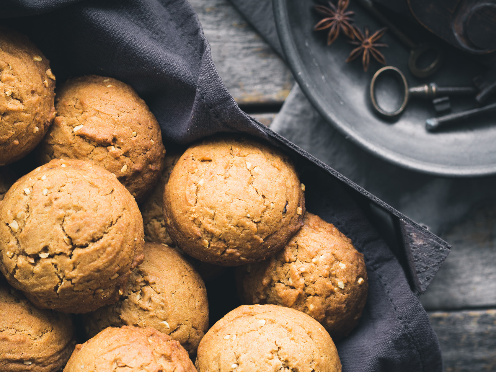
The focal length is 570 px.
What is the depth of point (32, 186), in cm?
23.9
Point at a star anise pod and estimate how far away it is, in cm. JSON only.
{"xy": [336, 19], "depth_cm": 30.8}
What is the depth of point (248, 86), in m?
0.324
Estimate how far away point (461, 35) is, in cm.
30.7
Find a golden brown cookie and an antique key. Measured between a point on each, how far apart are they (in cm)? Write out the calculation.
Golden brown cookie: pixel (69, 236), depth ≈ 23.3 cm
Antique key: pixel (425, 92), depth ≈ 31.2 cm
Offset in the image plane ≈ 18.8 cm
Depth offset = 31.2 − 23.3 = 7.9 cm
Straight-line distance = √(offset in the image plane² + depth offset²) = √(18.8² + 7.9²) = 20.4 cm
